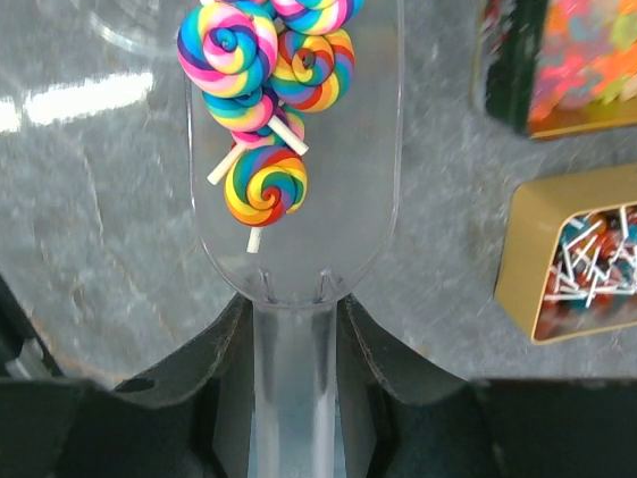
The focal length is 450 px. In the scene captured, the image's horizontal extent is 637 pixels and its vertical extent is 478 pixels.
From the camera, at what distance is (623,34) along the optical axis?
0.851ft

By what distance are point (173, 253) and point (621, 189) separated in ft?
0.978

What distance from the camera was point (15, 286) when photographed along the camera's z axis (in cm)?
26.9

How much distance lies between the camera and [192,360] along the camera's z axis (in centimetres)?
8.6

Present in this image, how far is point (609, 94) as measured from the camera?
274mm

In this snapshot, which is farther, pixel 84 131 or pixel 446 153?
pixel 446 153

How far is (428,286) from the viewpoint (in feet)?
1.147

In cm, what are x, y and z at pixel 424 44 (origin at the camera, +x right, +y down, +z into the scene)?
(6.0, -11.0, 25.2)

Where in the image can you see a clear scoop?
[333,225]

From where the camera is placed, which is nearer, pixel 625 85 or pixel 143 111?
pixel 143 111

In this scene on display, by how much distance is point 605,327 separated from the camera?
0.347 m

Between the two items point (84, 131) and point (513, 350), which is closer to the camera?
point (84, 131)

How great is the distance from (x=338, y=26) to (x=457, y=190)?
8.58 inches

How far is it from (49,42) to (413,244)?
0.252m

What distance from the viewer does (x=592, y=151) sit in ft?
1.046

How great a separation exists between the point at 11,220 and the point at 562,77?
331mm

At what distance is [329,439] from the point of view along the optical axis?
0.134 metres

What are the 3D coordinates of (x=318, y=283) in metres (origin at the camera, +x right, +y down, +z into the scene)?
(0.000, 0.013, 0.130)
